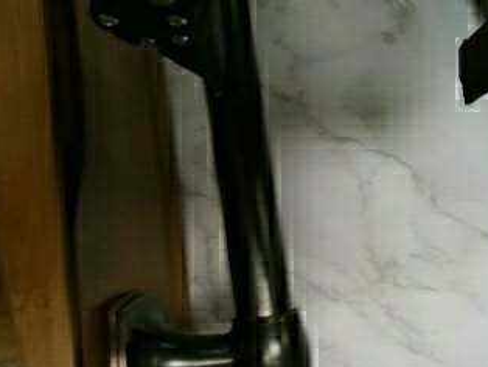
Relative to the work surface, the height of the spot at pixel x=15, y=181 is 0.132 meters.
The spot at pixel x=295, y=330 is 0.080 meters above the work surface.
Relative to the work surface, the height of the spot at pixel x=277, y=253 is 0.081 meters.
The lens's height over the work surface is 0.254 meters.
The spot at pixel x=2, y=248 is 0.133 meters above the work surface.
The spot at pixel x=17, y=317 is 0.132 meters above the work surface.
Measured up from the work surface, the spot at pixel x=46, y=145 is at 0.132 meters.
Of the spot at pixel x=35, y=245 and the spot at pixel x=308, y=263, the spot at pixel x=308, y=263 is lower.
